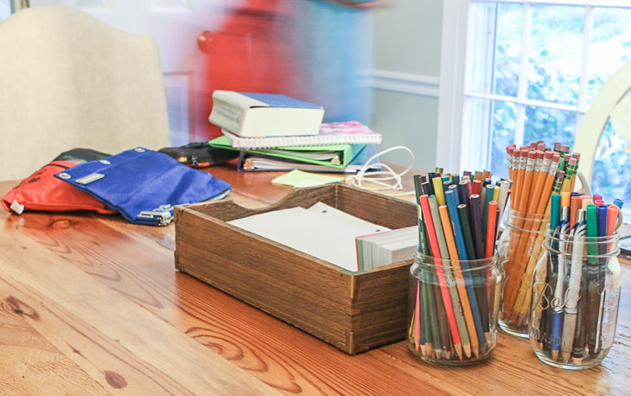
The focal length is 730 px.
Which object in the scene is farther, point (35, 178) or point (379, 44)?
point (379, 44)

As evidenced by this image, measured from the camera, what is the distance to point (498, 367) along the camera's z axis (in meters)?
0.76

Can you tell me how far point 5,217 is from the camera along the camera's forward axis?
4.44 ft

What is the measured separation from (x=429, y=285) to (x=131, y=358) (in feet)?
1.08

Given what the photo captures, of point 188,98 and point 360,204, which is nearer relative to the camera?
point 360,204

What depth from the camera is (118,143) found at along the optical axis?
2113 millimetres

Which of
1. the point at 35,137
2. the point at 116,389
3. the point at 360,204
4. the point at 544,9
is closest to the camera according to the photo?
the point at 116,389

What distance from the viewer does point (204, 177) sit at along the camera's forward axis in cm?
150

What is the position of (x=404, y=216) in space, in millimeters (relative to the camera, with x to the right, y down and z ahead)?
(134, 28, 1104)

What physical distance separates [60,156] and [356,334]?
94cm

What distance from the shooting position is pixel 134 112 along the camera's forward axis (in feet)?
6.93

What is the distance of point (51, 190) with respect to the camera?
4.48 feet

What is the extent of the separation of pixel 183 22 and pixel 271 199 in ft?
5.57

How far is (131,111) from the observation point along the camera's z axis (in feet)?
6.92

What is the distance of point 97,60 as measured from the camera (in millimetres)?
2016

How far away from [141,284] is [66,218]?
1.37 feet

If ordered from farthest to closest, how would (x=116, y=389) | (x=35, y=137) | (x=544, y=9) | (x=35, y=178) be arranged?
(x=544, y=9)
(x=35, y=137)
(x=35, y=178)
(x=116, y=389)

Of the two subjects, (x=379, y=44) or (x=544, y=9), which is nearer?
(x=544, y=9)

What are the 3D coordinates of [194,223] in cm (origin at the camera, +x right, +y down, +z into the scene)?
(-17, 4, 103)

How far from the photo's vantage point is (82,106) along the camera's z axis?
2004 mm

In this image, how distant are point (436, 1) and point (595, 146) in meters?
1.72

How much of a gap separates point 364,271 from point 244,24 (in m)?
2.33

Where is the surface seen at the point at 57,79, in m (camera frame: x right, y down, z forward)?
(-0.68, -0.31, 1.93)
